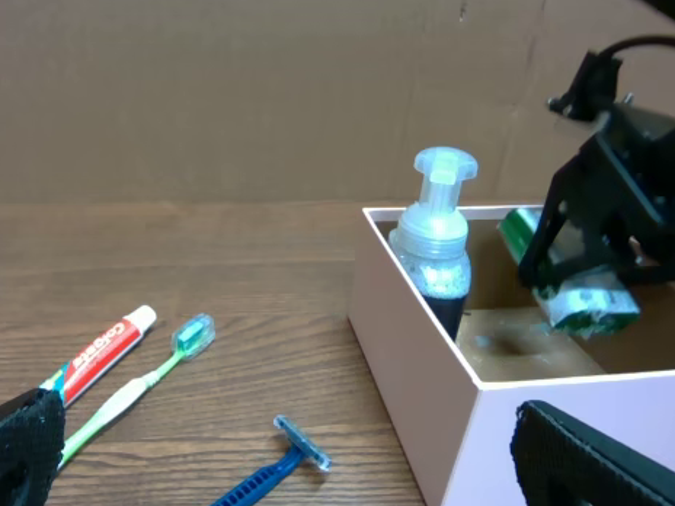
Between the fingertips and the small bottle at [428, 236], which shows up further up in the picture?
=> The small bottle at [428, 236]
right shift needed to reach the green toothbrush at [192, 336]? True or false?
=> False
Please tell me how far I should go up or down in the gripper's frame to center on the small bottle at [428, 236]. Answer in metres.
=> 0.043 meters down
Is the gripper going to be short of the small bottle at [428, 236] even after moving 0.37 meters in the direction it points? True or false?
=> False
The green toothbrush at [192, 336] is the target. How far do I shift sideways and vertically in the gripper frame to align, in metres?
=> 0.070 meters left, 0.140 meters down
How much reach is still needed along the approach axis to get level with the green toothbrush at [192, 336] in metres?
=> About 0.216 meters
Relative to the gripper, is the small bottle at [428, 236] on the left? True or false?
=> False
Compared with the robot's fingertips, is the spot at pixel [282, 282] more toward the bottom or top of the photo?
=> Top
